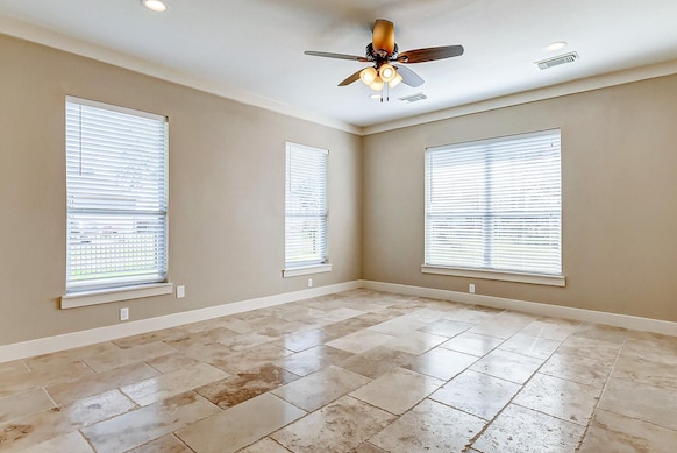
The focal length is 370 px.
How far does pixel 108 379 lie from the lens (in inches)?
114

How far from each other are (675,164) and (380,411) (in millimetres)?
4120

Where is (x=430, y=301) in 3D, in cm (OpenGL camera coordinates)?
(142, -114, -562)

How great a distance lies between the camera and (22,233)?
3.31 m

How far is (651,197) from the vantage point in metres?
4.02

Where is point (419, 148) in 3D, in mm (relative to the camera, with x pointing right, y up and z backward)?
(1335, 1282, -6014)

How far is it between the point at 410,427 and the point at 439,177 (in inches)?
171

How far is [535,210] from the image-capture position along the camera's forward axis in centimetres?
485

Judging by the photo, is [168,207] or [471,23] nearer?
[471,23]

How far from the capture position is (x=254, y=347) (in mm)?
3577

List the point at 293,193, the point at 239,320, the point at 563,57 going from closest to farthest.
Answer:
the point at 563,57 < the point at 239,320 < the point at 293,193

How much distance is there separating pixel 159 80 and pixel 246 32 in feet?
4.72

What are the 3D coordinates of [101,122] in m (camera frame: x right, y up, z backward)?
(-2.40, 1.05, -3.78)

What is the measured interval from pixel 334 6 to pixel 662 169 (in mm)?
3901

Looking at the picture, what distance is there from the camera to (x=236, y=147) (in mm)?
4885

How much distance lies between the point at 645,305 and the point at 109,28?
6.14 m

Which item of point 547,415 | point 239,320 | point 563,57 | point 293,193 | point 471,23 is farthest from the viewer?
point 293,193

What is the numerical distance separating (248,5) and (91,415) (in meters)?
3.10

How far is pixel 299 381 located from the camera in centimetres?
283

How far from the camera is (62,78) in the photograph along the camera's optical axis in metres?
3.50

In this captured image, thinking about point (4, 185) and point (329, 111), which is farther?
point (329, 111)

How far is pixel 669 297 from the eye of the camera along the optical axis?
393 centimetres

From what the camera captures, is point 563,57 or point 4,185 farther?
point 563,57
